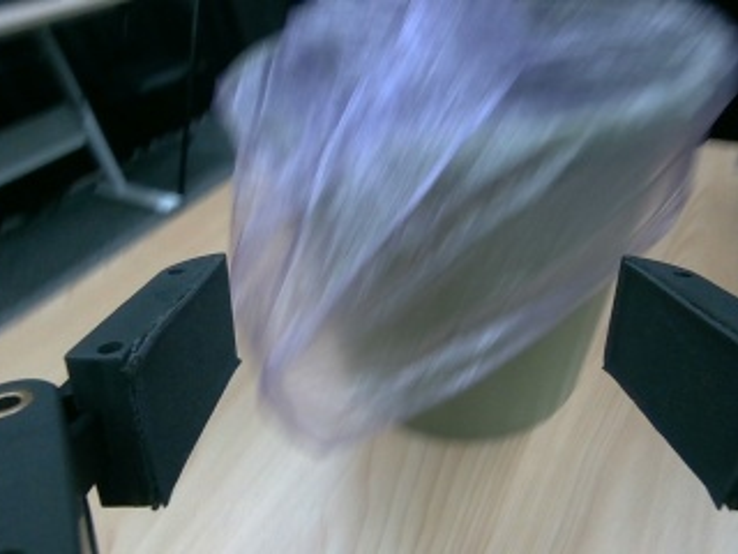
Find the bin and give the pixel. If something is missing from the image, reply absent. -> (520, 386)
